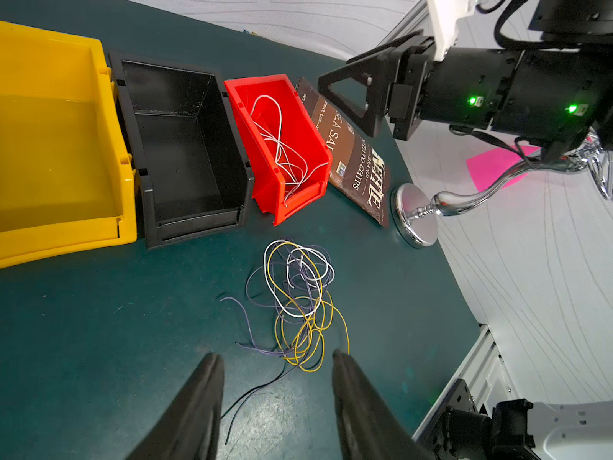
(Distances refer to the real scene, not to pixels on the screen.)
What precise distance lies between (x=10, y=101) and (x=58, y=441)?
11.73 inches

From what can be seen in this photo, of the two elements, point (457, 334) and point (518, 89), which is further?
point (457, 334)

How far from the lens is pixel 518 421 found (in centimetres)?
41.7

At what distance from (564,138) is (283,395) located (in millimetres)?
346

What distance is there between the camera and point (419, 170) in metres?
0.72

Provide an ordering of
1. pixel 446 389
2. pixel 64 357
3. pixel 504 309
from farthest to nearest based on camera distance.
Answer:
1. pixel 504 309
2. pixel 446 389
3. pixel 64 357

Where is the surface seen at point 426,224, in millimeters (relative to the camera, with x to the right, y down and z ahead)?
(272, -13, 630)

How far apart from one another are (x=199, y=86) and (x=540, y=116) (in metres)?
0.32

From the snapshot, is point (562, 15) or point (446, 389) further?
point (446, 389)

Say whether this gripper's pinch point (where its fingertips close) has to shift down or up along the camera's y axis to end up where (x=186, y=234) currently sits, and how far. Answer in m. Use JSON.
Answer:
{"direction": "up", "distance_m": 0.044}

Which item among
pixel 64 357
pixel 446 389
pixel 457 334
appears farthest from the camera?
pixel 457 334

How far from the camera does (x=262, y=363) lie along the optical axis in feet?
1.04

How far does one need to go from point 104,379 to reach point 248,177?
8.98 inches

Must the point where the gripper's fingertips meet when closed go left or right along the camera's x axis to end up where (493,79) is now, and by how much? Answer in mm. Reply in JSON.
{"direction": "right", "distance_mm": 142}

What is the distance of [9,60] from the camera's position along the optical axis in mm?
197

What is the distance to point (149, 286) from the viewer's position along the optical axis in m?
0.26

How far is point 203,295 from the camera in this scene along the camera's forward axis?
0.29m

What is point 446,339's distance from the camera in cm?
58.0

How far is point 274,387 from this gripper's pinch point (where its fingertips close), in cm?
26.1

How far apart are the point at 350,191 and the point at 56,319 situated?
17.41 inches

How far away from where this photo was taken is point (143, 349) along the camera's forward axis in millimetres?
244

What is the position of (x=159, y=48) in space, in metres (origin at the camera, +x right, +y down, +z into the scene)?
(-0.215, -0.249, 0.347)

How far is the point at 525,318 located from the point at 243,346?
0.67 metres

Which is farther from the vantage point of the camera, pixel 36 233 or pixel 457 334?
pixel 457 334

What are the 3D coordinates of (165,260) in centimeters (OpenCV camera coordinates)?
(-16.1, 3.2, 27.8)

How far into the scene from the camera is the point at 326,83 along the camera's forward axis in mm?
248

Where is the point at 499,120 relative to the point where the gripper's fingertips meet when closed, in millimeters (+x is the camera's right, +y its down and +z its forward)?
(150, -123, 107)
